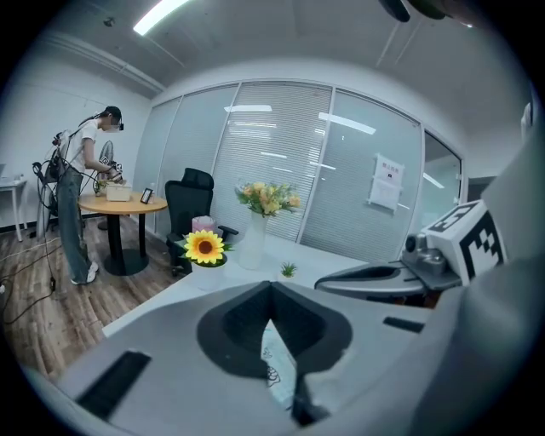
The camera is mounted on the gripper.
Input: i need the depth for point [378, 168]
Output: 96.6 centimeters.
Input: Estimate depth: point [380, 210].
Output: 101.4 centimeters.
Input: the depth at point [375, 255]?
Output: 106.5 centimeters.
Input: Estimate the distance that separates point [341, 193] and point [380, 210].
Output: 43.7 centimeters.
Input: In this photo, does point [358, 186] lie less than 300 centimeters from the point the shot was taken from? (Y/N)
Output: Y.
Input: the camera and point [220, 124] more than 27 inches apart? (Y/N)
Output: Y.
